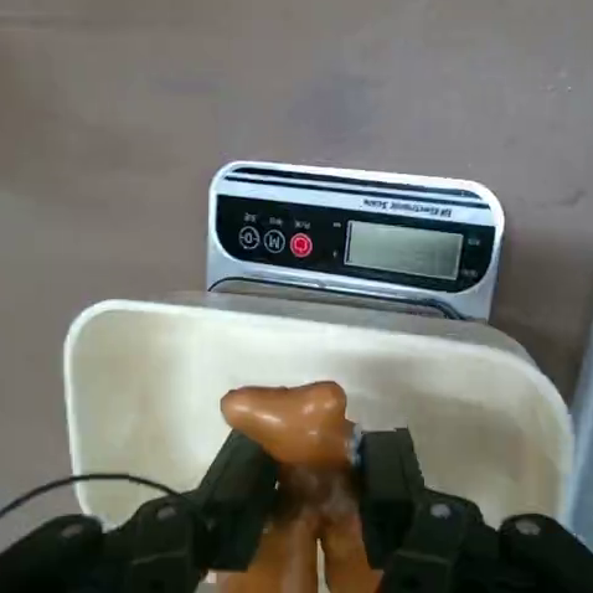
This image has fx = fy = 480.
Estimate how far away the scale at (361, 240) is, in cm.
24.1
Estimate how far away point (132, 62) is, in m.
0.26
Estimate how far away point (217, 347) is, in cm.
24.2
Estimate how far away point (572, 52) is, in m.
0.21
